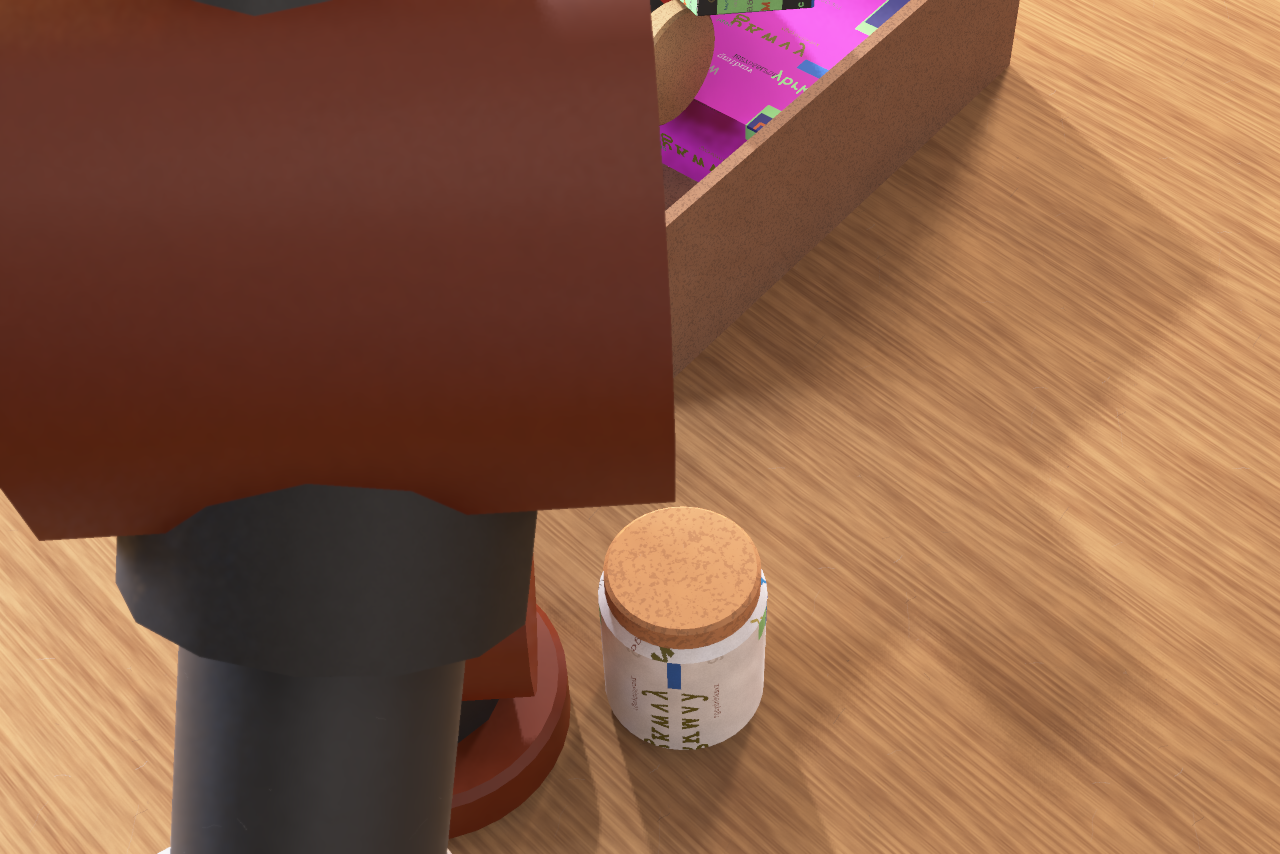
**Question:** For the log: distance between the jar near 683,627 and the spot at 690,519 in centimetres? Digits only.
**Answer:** 6.0

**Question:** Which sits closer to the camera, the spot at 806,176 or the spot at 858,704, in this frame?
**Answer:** spot at 858,704

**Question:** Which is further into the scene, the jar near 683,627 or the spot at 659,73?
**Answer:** spot at 659,73

